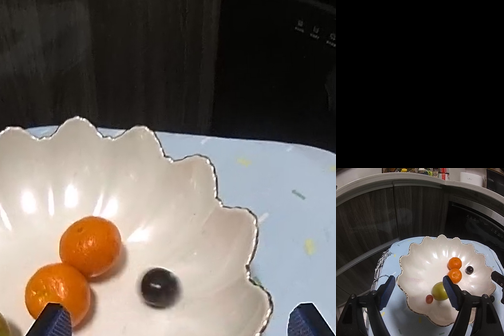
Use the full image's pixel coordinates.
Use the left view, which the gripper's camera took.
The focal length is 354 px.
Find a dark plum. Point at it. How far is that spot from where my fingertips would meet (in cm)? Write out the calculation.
Where the fingertips would meet: at (182, 308), depth ≈ 12.9 cm
Dark plum: at (158, 285), depth ≈ 23.2 cm
Forward = object depth − fingertip depth = 23.2 − 12.9 = 10.3 cm
Right of the fingertips ≈ -1.5 cm
Down from the fingertips ≈ 1.3 cm
Straight-line distance = √(forward² + right² + down²) = √(10.3² + (-1.5)² + 1.3²) = 10.5 cm
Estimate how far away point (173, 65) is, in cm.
61.3
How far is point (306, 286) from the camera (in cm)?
26.1
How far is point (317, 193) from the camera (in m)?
0.331
